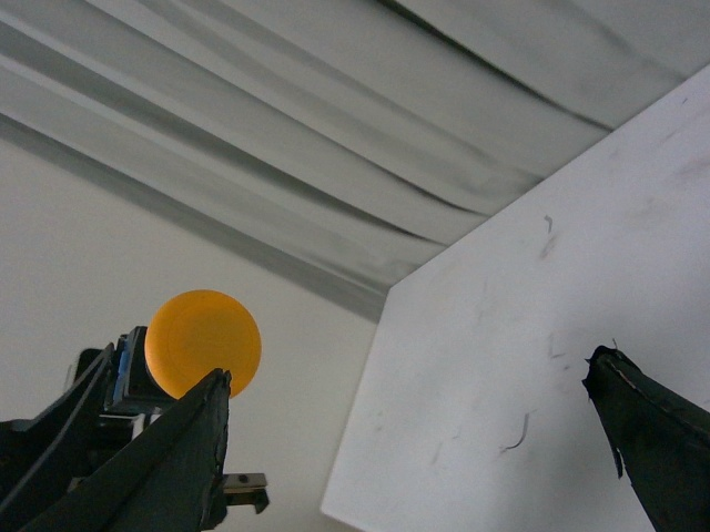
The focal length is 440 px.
Can you tell if the cap is more than 300 mm away from the camera? Reply YES or NO.
=> NO
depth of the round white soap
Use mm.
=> I'd need a view that shows the round white soap, and this one doesn't.
Please tell me the depth of the spot at (201,430) as seen from the camera. Use mm.
=> 84 mm
how far away is the spot at (638,298) from the camera in this shot
Use mm.
=> 380 mm
